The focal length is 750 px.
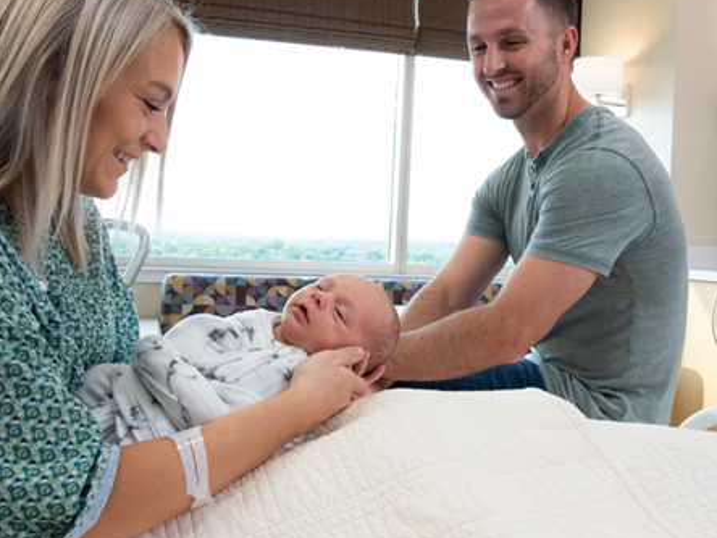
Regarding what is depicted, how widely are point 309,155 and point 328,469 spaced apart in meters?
3.30

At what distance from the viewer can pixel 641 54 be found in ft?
12.8

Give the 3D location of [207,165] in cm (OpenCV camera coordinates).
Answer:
(-77, -53, 388)

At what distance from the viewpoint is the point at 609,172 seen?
151 centimetres

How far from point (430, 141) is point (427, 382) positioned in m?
2.74

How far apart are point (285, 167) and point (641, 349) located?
8.96ft

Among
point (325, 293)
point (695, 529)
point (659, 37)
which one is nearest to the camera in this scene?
point (695, 529)

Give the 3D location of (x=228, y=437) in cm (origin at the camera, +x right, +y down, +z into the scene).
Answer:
(-15, 19, 85)

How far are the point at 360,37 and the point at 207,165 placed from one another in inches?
40.8

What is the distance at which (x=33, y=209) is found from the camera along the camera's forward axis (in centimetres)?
86

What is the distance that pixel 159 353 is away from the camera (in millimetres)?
1022

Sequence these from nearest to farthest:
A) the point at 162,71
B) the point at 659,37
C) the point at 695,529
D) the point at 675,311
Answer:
the point at 695,529 < the point at 162,71 < the point at 675,311 < the point at 659,37

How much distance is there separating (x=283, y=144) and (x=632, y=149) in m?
2.66

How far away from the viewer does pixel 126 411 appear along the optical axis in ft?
3.19

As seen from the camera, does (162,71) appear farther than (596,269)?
No

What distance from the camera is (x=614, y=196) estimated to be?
1.49 m

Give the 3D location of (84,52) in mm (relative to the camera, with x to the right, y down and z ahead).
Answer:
(-311, -246, 870)

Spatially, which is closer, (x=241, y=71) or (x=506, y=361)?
(x=506, y=361)

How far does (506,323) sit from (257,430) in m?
0.73

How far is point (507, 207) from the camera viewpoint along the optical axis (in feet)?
6.41

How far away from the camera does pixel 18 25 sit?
0.86m

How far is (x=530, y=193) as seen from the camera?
181 centimetres
